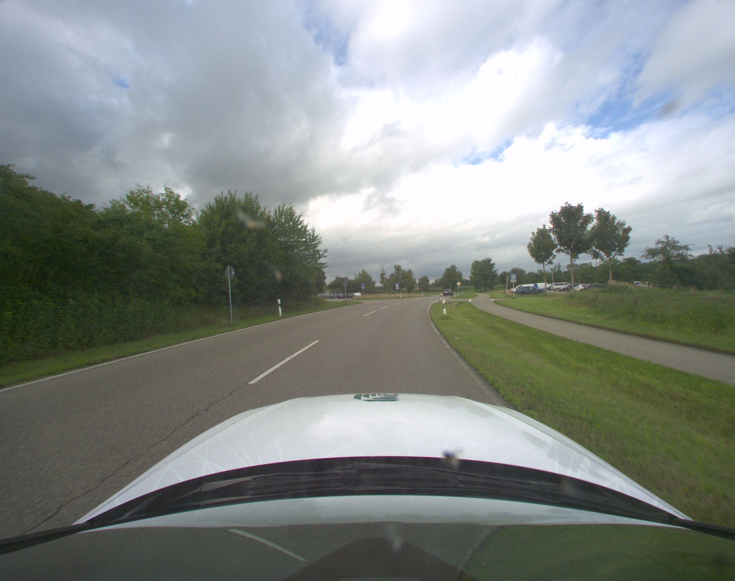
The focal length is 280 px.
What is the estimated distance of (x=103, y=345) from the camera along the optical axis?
27.3 ft

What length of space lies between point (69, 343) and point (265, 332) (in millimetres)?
5082

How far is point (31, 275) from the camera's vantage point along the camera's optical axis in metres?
8.96

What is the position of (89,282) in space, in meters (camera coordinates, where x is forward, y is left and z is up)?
(9.87, 10.16, 0.22)

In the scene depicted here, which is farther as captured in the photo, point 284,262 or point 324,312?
point 284,262

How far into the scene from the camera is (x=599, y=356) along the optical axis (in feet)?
20.0

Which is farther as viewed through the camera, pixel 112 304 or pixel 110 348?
pixel 112 304

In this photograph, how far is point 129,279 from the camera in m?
10.9

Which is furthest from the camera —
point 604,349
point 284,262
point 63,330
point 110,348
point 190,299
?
point 284,262

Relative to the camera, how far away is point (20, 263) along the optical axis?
8147 mm

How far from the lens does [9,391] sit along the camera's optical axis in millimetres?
4254

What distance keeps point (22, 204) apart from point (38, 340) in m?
3.48

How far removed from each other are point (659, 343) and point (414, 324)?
7.52m

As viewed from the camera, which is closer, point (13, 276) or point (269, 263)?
point (13, 276)

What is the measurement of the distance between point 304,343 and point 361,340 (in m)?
1.70

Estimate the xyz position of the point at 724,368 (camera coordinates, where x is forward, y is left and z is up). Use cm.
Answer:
(526, -674, -150)

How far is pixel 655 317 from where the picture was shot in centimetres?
1049

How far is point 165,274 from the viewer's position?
39.5ft

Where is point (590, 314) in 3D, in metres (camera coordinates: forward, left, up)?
(14.00, -11.10, -1.27)

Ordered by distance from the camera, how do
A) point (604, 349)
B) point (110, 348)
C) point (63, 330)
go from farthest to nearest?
1. point (110, 348)
2. point (63, 330)
3. point (604, 349)

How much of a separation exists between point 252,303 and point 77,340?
1111 cm

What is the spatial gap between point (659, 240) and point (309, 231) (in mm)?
34463

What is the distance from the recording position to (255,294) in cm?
1891
